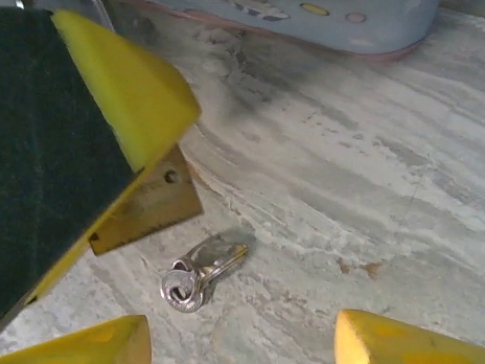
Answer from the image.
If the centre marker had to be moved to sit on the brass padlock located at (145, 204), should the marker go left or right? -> left
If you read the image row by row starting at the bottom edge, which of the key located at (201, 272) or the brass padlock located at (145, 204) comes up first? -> the key
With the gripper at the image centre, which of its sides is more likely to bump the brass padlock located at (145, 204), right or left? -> left
